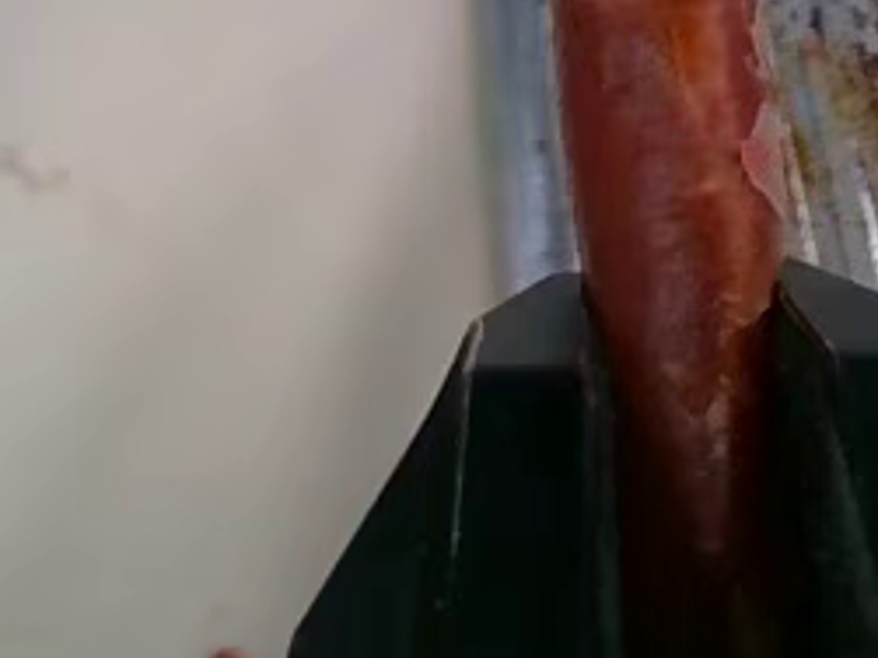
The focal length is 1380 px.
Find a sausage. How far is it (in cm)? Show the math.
Location: (655, 40)
Endpoints: (587, 271), (781, 250)
Span in pixels = sqrt((781 - 587)**2 + (271 - 250)**2) = 195 px
True span ~ 1.2 cm
Depth = focal length * true span / span in pixels = 1380 * 1.2 / 195 = 8.5 cm
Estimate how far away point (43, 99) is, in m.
0.245
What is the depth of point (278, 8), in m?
0.257
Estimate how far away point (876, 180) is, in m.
0.245
